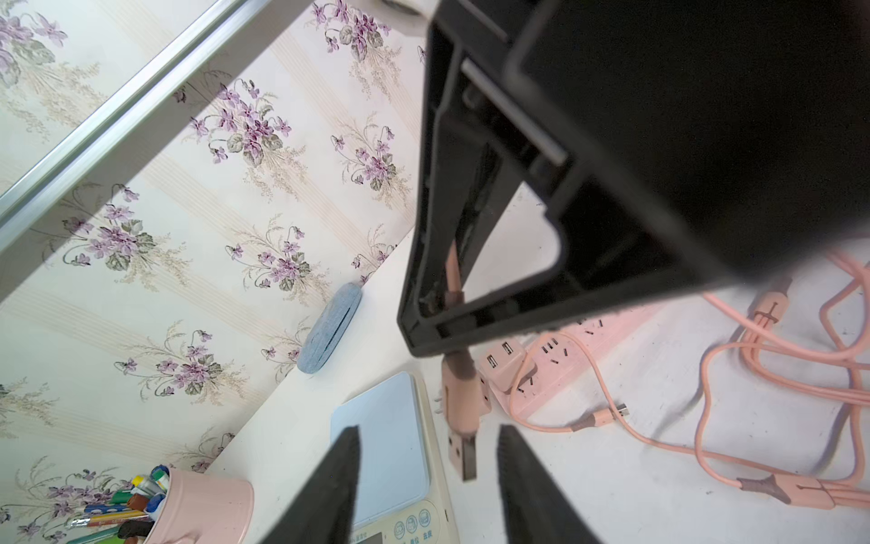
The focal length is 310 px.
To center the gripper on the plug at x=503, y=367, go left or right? It's right for the plug at x=503, y=367.
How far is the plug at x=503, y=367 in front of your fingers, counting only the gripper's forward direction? 142 mm along the approach axis.
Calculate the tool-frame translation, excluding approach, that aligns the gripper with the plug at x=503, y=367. Move the gripper 65 mm to the right and 107 mm down.
